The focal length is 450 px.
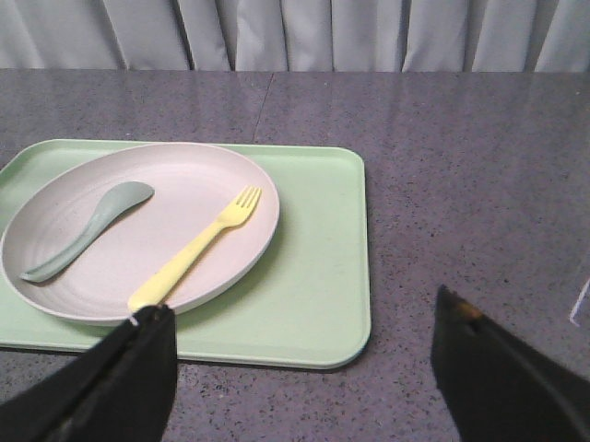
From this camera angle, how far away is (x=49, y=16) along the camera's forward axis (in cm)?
68.2

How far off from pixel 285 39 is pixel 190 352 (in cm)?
51.3

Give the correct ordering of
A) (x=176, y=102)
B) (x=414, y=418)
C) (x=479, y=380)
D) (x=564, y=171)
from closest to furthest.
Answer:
(x=479, y=380)
(x=414, y=418)
(x=564, y=171)
(x=176, y=102)

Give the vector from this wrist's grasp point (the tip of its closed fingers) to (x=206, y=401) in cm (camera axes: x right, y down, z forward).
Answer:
(-5.7, 9.0, 17.4)

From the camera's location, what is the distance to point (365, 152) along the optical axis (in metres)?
0.512

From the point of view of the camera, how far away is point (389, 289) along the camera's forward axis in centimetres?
35.6

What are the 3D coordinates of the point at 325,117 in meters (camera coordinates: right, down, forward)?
(0.043, -0.119, 0.578)

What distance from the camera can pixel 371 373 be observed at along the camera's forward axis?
30.1 centimetres

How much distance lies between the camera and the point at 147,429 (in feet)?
0.321

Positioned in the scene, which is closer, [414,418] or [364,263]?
[414,418]

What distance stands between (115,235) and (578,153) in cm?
48.4

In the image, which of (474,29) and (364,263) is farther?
(474,29)

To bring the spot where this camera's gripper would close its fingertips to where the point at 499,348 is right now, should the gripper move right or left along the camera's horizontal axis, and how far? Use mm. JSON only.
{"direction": "right", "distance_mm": 36}

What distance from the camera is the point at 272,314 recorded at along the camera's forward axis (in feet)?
1.110

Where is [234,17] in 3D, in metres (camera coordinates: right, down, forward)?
(-0.084, -0.283, 0.668)

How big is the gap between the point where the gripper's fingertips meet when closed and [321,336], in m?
0.214

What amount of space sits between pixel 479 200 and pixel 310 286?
0.649 ft

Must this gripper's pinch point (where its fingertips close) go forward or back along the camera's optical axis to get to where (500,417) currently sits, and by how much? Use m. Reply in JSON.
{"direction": "back", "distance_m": 0.034}

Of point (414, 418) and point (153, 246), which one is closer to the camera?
point (414, 418)

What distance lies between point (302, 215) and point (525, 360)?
34.6cm

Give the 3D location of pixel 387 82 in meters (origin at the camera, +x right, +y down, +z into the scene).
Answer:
(0.137, -0.184, 0.654)

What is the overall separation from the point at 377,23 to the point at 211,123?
0.281 metres

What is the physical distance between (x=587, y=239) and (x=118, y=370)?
420mm

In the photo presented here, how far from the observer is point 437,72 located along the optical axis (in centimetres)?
67.4

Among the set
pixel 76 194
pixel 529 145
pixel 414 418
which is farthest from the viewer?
pixel 529 145

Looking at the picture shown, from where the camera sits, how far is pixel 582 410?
66 mm

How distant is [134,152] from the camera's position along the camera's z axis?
0.465 m
